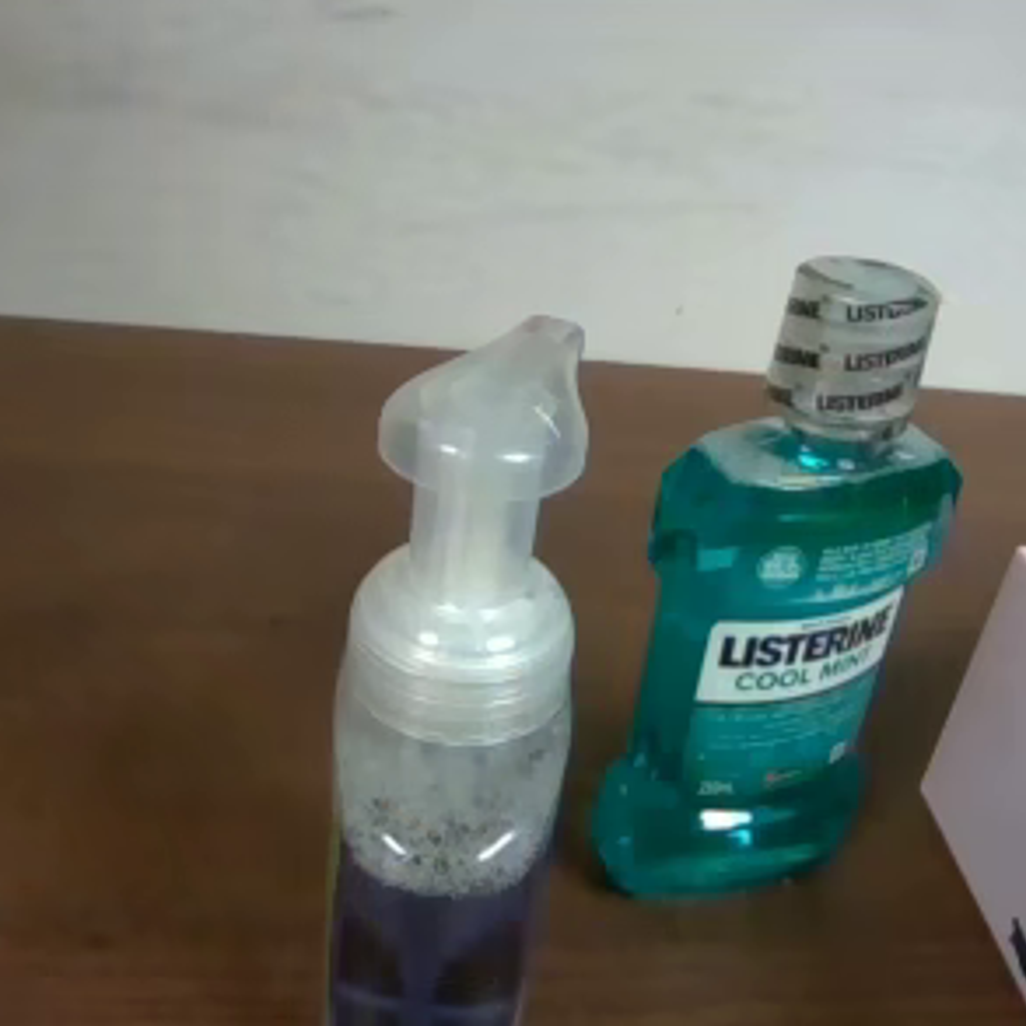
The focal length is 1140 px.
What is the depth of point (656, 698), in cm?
28.9
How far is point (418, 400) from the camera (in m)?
0.19
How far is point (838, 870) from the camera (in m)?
0.33
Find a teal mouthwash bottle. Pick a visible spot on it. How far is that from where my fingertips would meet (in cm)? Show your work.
Where the fingertips would meet: at (488, 891), depth ≈ 9.5 cm
Teal mouthwash bottle: at (810, 491), depth ≈ 24.6 cm
Ahead = object depth - fingertip depth = 24.6 - 9.5 = 15.1 cm
Right of the fingertips ≈ 6.8 cm
Down from the fingertips ≈ -3.3 cm
Distance = √(ahead² + right² + down²) = √(15.1² + 6.8² + (-3.3)²) = 16.9 cm
